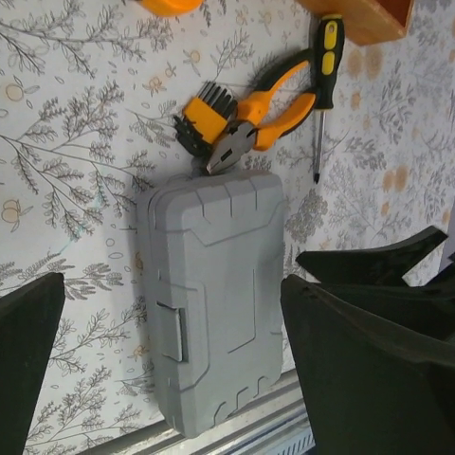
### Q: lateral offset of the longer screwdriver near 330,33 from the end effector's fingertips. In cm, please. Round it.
right by 14 centimetres

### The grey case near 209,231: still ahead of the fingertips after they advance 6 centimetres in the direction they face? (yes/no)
yes

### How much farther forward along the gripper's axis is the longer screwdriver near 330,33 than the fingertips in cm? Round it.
~27 centimetres

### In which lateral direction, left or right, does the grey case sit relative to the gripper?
right

